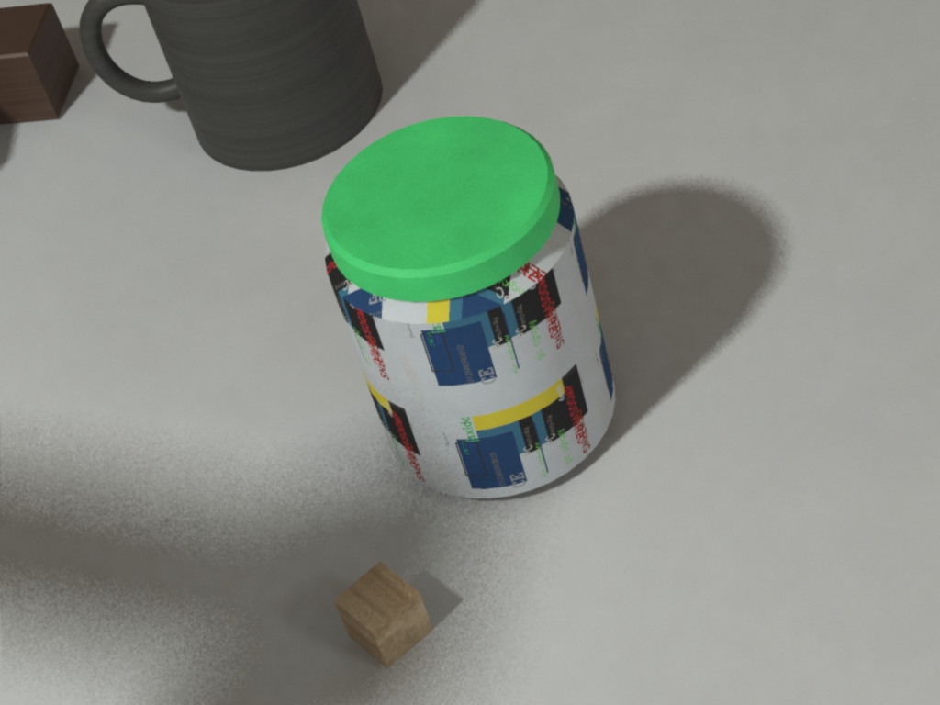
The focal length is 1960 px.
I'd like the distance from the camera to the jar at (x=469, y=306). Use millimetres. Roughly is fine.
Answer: 653 millimetres.
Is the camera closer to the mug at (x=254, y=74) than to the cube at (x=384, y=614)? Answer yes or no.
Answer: No.
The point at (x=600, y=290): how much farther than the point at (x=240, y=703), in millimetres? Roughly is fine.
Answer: 106 millimetres.
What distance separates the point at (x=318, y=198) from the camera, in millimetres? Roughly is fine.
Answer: 869 millimetres.
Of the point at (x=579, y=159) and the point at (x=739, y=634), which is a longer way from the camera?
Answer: The point at (x=579, y=159).
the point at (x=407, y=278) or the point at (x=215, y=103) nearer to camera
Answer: The point at (x=407, y=278).
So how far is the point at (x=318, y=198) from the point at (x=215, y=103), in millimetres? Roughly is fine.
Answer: 62 millimetres.
